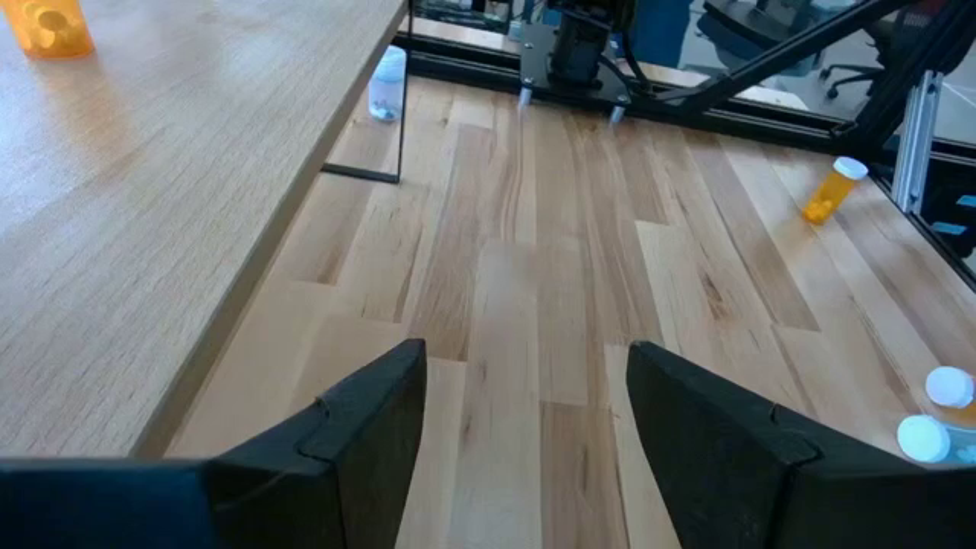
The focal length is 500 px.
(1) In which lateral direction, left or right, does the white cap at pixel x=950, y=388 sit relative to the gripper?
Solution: right
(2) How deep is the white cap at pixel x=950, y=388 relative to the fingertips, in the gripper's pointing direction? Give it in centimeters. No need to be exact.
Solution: 18
